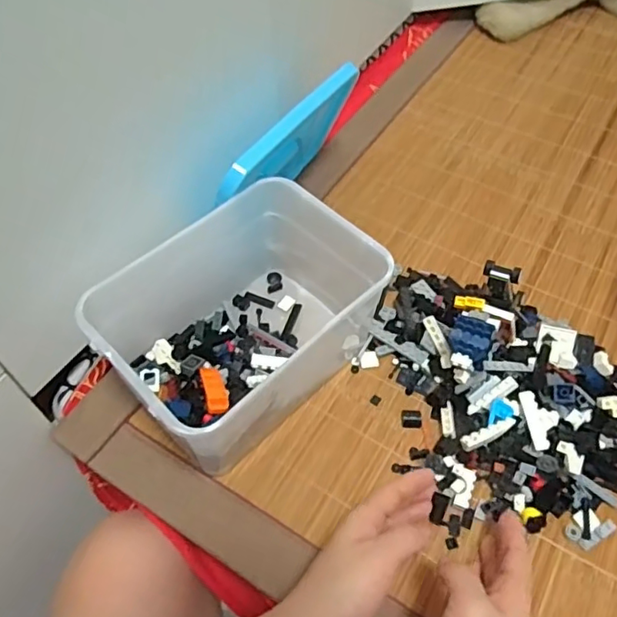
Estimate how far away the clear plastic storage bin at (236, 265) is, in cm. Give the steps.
Edge pixels: (145, 409), (354, 225)
Actual span ≈ 23.3 cm
Apparent span = sqrt((354 - 145)^2 + (409 - 225)^2) = 278 px
Focal length ≈ 570 px
Distance = focal length * actual span / apparent span = 570 * 23.3 / 278 = 47.8 cm
